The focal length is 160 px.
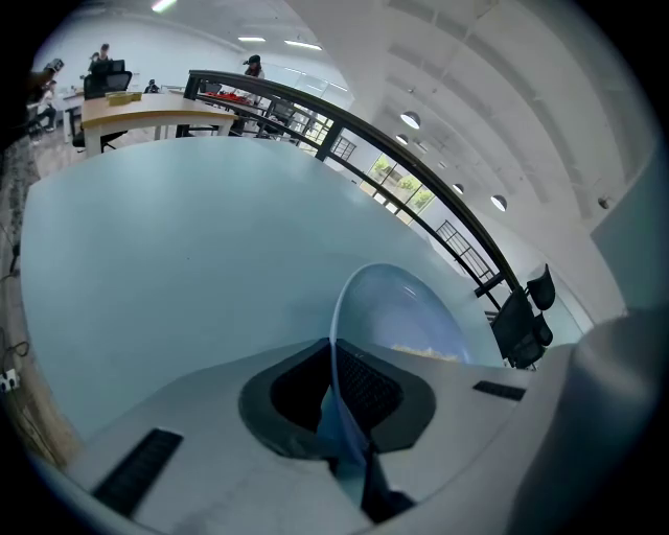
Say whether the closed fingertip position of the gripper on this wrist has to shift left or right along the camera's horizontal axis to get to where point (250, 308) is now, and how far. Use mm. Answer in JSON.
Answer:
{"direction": "left", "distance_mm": 69}

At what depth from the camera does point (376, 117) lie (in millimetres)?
4498

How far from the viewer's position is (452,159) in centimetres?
427.5

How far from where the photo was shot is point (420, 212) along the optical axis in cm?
567.8

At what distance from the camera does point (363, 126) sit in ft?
2.05

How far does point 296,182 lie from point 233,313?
0.975 ft

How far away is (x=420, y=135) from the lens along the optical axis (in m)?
4.27

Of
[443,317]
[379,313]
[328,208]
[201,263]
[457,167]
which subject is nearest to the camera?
[201,263]

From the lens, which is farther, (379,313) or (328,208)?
(328,208)

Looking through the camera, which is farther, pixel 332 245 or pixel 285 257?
pixel 332 245

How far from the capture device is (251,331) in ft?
0.32

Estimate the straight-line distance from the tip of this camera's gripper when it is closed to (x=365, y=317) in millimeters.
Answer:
49

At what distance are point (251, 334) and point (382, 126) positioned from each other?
713.2 centimetres

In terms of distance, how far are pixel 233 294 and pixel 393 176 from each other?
22.911ft

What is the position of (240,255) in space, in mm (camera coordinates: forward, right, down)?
(134, -83, -5)

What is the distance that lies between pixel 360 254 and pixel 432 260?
39.6 cm

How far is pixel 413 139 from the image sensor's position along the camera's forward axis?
4544 millimetres

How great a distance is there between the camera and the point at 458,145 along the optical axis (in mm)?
3661

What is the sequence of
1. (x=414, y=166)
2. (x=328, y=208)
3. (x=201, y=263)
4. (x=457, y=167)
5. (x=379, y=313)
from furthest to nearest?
(x=457, y=167) → (x=414, y=166) → (x=328, y=208) → (x=379, y=313) → (x=201, y=263)

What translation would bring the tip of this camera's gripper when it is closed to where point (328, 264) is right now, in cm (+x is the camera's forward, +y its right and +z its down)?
(8.2, -1.1, -4.9)

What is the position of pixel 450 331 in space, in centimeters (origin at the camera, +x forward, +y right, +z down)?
(19.3, 18.0, 10.7)

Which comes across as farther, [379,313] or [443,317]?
[443,317]

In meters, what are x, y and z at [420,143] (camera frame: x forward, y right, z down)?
(4.504, 3.289, -4.302)

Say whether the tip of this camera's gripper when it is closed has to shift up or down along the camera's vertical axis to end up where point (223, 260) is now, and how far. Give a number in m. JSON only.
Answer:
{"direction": "up", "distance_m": 0.054}

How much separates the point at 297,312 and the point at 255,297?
0.04 m

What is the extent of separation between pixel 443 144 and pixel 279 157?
6651mm

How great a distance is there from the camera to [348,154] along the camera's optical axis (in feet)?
19.12
